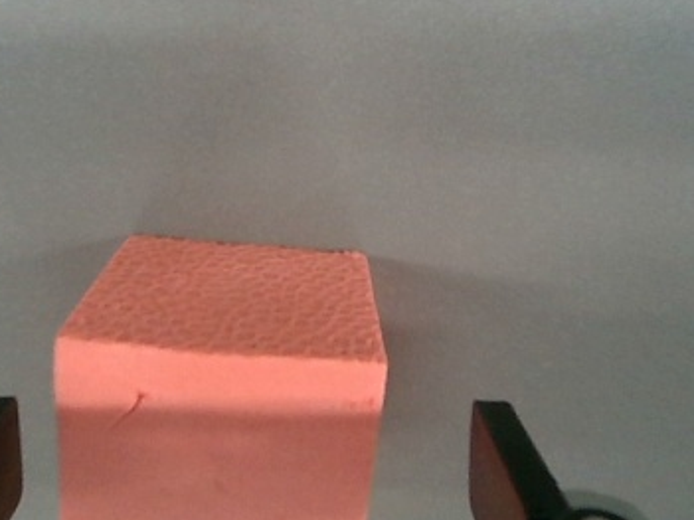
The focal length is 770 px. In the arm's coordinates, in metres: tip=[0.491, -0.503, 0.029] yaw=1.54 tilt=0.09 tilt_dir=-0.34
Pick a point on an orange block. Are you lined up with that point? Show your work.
Orange block: at (222, 368)
Spot straight below the gripper: (244, 444)
Gap right in the image ≈ -0.001 m
Gap up in the image ≈ 0.029 m
Image right, in the arm's axes = (cos(yaw), sin(yaw)) = (cos(1.54), sin(1.54)) = (0.031, 1.000)
Image up, in the arm's axes = (-sin(yaw), cos(yaw)) = (-1.000, 0.031)
Move = gap right × image right + gap up × image up = -0.001 × (0.031, 1.000) + 0.029 × (-1.000, 0.031) = (-0.029, 0.000) m
Target = tip + move = (0.491, -0.503) + (-0.029, 0.000) = (0.462, -0.503) m
Length of the move = √((-0.029)² + 0.000²) = 0.029 m
Lined up (within 0.02 m)? 0.029 ≥ 0.02, so no
